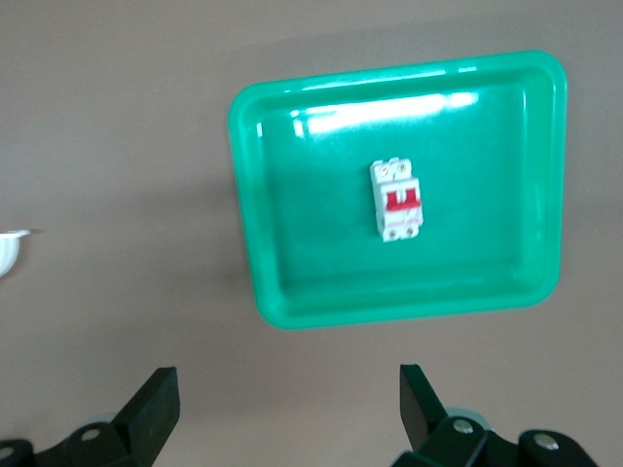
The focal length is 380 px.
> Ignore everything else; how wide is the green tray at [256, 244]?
around 338 mm
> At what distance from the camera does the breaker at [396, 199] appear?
around 352 mm
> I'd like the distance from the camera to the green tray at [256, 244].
around 406 mm
